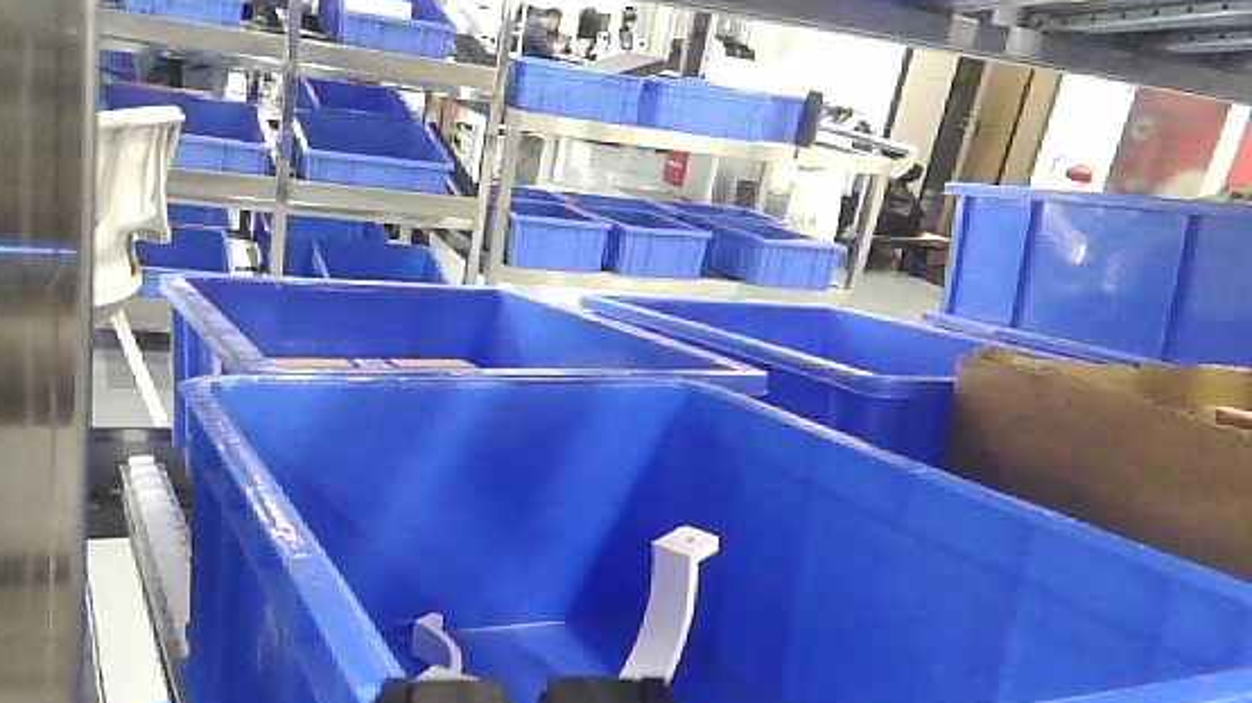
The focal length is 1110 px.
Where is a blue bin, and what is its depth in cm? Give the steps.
Location: (1144, 279)
Opposite edges: (1094, 347), (1105, 196)
Apparent size = sqrt((1105 - 1094)^2 + (347 - 196)^2) = 151 px
Actual size: about 15.3 cm
Depth = focal length * actual size / apparent size = 1110 * 15.3 / 151 = 112.5 cm
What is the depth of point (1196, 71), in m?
1.092
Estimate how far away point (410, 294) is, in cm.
112.1
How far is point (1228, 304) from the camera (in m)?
1.031
